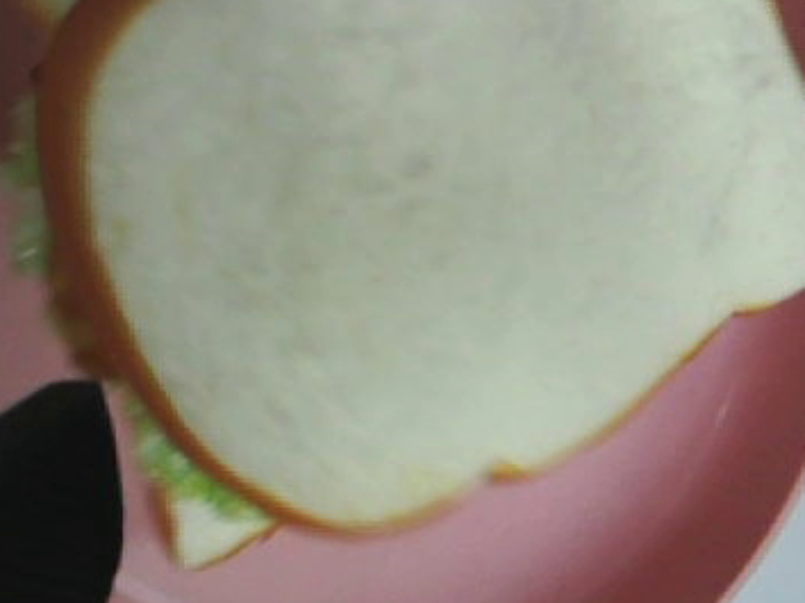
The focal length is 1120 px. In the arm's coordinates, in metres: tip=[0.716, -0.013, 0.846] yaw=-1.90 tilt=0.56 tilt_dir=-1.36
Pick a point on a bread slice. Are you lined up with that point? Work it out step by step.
Bread slice: pixel (451, 135)
Spot straight below the gripper: (343, 337)
Error right in the image ~ 0.017 m
Error up in the image ~ 0.030 m
Image right, in the arm's axes = (cos(yaw), sin(yaw)) = (cos(-1.90), sin(-1.90)) = (-0.323, -0.946)
Image up, in the arm's axes = (-sin(yaw), cos(yaw)) = (0.946, -0.323)
Move = error right * image right + error up * image up = 0.017 * (-0.323, -0.946) + 0.030 * (0.946, -0.323) = (0.023, -0.026) m
Goal = tip + move = (0.716, -0.013) + (0.023, -0.026) = (0.739, -0.039) m
Length of the move = sqrt(0.023**2 + (-0.026)**2) = 0.035 m
Lined up (within 0.02 m)? 0.035 >= 0.02, so no
